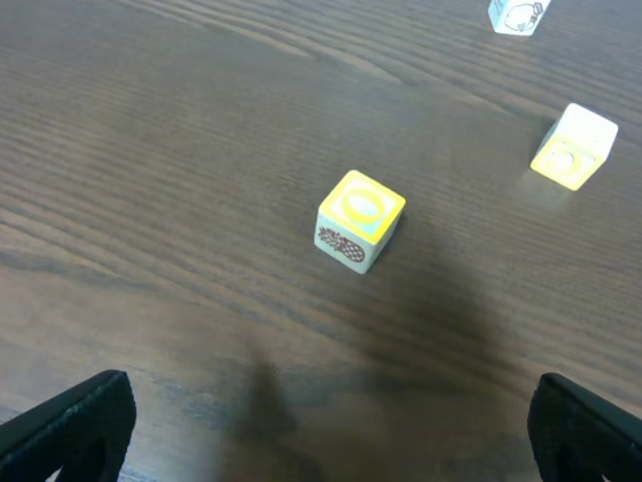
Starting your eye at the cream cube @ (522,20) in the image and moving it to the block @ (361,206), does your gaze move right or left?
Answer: Left.
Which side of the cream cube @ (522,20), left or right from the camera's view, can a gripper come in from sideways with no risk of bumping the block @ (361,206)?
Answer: Right.
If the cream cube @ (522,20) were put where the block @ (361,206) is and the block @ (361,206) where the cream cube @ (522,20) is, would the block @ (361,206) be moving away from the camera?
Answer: Yes.
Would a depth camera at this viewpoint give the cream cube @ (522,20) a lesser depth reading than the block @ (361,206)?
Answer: No.
